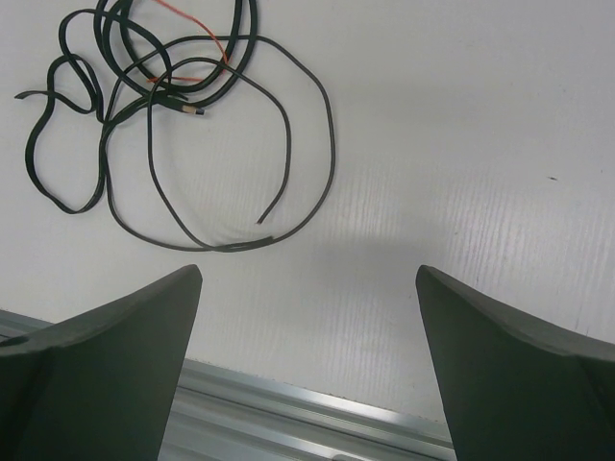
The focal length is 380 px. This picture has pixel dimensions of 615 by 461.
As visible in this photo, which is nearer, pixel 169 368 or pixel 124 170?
pixel 169 368

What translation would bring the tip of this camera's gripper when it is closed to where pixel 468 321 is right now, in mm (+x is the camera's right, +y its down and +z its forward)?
(45, 6, -47)

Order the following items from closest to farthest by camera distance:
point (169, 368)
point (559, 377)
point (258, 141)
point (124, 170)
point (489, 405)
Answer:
point (559, 377)
point (489, 405)
point (169, 368)
point (258, 141)
point (124, 170)

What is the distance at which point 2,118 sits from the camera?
14.39 inches

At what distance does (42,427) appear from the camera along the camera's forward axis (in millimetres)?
65

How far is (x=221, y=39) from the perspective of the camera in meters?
0.30

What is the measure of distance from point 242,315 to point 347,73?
8.05 inches

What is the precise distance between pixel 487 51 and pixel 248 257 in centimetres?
22.7

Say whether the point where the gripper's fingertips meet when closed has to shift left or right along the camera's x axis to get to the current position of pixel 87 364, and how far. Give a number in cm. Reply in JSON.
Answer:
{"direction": "left", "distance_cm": 4.4}

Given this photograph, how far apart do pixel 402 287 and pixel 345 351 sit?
0.07 metres

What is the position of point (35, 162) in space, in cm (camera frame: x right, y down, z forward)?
(-26.3, -7.0, 35.6)

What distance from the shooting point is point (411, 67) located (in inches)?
10.39

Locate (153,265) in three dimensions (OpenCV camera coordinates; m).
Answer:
(-0.135, 0.026, 0.325)

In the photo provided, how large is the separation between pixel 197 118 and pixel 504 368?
293 millimetres

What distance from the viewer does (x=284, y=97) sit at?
0.947 ft

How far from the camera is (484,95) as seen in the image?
252mm

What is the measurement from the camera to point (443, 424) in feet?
0.88

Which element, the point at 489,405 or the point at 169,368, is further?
the point at 169,368

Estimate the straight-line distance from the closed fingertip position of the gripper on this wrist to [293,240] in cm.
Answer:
14.3

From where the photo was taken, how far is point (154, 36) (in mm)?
301

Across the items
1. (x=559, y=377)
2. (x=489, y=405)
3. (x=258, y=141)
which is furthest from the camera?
(x=258, y=141)

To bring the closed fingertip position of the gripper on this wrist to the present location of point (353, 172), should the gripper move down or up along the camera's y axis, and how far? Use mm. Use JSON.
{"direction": "up", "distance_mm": 64}

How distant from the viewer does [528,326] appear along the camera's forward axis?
86 mm

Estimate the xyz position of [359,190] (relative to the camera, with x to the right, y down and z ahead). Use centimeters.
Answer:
(3.8, -3.3, 27.6)

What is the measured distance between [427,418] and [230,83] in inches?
11.61

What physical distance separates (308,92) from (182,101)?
0.338ft

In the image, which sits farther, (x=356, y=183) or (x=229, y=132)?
(x=229, y=132)
